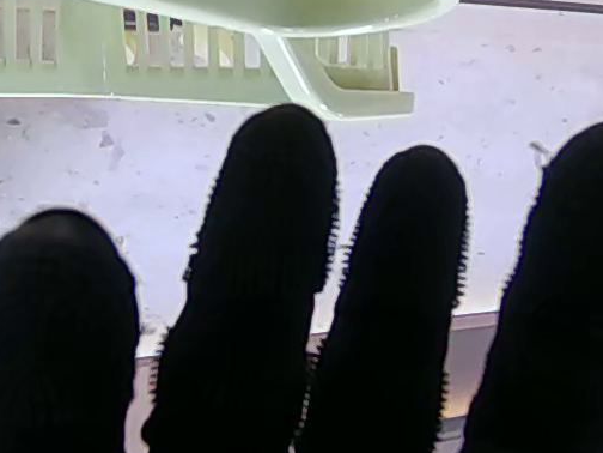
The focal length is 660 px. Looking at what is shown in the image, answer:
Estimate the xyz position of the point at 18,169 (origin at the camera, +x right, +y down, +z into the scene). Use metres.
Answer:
(-0.215, -0.044, 0.504)

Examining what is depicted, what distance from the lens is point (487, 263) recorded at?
70.1 centimetres

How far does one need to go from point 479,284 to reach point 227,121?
0.331 metres

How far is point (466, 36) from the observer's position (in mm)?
627

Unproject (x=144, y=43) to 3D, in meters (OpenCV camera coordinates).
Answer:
(-0.115, -0.134, 0.482)

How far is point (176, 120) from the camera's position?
0.541m

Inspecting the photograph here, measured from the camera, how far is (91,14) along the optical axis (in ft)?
1.508

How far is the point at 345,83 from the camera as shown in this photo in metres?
0.286

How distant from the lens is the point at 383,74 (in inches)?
13.44

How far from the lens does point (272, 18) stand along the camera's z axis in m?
0.216

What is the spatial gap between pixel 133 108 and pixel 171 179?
2.57 inches

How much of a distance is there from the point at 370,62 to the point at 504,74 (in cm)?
37.1

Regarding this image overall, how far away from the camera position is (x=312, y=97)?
260 millimetres

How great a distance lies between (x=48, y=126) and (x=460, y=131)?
38.0 centimetres

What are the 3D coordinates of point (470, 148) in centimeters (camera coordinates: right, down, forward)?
(17.1, -7.9, 65.7)

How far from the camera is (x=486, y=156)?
0.667m

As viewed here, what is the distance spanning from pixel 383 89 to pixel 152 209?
0.905 feet
